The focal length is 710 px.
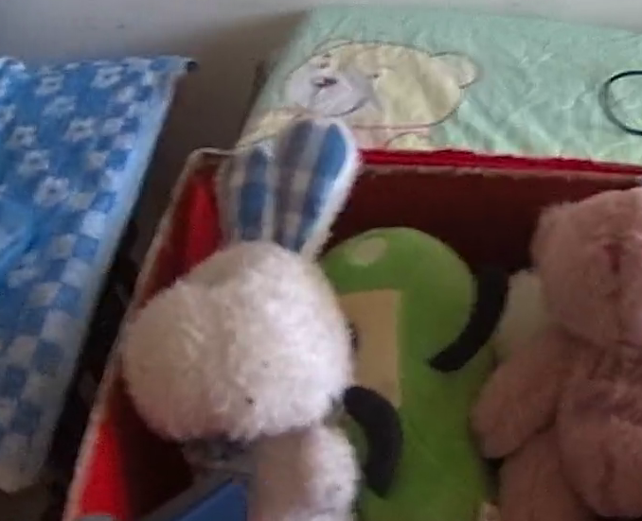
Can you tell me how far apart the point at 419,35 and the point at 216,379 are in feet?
1.561

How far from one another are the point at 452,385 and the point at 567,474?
1.93 inches

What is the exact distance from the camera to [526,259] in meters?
0.300

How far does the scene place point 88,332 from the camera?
471mm

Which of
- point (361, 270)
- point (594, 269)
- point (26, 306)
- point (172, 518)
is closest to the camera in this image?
point (172, 518)

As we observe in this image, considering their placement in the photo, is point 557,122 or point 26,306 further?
point 557,122

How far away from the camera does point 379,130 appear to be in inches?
20.01

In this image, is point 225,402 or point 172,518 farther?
point 225,402

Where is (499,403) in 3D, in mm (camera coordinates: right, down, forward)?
(57, 46, 217)

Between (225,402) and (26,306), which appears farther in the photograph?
(26,306)

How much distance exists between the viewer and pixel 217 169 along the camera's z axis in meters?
0.298

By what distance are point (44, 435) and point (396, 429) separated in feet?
0.897

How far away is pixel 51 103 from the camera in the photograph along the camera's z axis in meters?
0.608

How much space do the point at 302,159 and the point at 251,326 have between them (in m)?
0.067

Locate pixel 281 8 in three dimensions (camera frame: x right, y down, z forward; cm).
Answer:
(-4.7, -24.7, 66.5)

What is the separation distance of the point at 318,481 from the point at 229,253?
8.0cm

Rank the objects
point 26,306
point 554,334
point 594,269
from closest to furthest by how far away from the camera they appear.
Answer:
1. point 594,269
2. point 554,334
3. point 26,306

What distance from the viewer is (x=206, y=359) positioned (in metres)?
0.201

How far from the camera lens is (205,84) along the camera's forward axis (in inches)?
29.39

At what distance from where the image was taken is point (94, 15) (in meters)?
0.702

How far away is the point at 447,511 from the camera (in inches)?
8.56

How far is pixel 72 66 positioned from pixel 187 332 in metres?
0.527

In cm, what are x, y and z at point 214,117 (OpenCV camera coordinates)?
(-12.3, -15.9, 77.7)
